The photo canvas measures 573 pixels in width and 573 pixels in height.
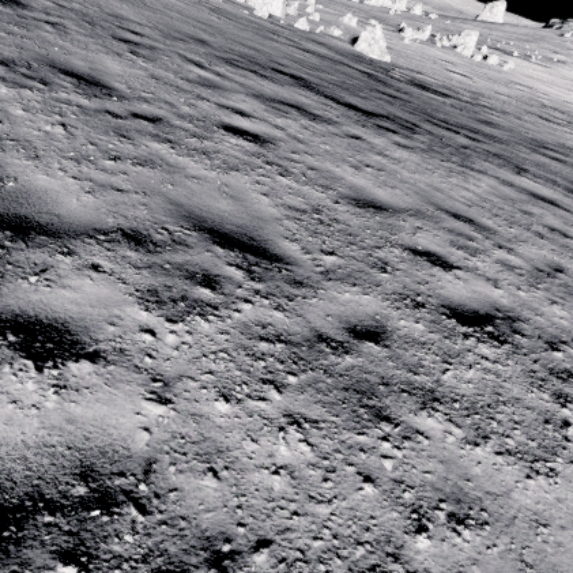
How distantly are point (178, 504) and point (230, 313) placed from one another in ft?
4.71

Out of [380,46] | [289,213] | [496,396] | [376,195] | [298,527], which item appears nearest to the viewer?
[298,527]

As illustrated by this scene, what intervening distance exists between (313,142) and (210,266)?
4.46 m

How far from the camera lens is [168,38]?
32.7ft

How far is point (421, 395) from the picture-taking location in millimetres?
3074

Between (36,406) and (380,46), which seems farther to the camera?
(380,46)

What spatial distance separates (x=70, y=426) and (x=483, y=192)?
8.13 metres

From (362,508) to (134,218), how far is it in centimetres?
280

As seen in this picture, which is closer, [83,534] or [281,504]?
[83,534]

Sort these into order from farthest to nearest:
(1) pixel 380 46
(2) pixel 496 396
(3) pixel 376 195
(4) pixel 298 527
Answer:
(1) pixel 380 46, (3) pixel 376 195, (2) pixel 496 396, (4) pixel 298 527

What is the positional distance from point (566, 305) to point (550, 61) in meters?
44.3

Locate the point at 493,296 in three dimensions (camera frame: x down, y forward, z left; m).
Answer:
(0.12, 4.81, -2.19)

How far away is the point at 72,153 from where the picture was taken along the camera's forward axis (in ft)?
13.7

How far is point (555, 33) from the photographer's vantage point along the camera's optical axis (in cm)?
5287

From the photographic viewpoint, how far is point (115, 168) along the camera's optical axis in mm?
4247

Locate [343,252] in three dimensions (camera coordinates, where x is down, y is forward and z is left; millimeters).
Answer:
(-326, 4446, -555)

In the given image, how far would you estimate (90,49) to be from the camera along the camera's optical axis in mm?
7295

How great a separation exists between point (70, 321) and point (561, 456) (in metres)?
3.37

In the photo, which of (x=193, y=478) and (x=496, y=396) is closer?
(x=193, y=478)

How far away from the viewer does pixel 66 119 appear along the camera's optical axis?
15.7 ft

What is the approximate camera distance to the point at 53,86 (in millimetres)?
5450

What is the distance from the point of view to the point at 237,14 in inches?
709

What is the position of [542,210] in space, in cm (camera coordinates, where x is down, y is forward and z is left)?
(-140, 868, -479)
